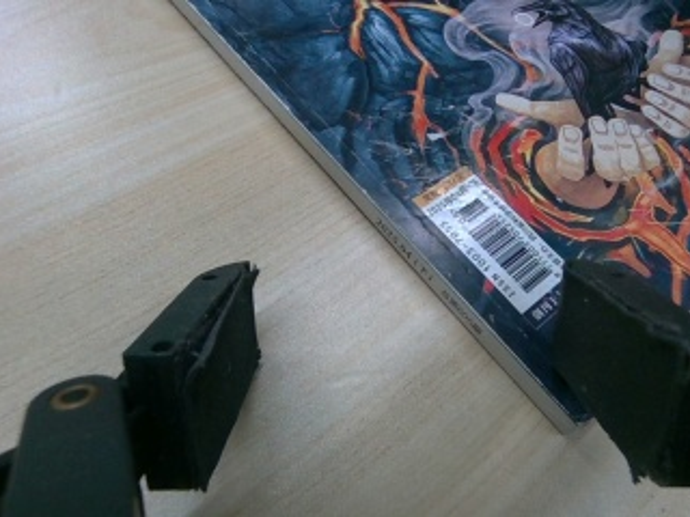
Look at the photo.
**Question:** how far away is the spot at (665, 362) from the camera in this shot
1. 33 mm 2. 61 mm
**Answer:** 2.

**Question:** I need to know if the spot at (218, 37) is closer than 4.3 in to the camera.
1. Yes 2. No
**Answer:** 2.

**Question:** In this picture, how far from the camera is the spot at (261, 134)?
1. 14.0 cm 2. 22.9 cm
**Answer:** 1.

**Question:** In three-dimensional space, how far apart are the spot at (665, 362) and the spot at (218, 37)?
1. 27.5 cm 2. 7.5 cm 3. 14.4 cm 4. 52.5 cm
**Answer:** 3.

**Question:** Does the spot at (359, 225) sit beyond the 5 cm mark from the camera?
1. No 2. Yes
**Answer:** 2.

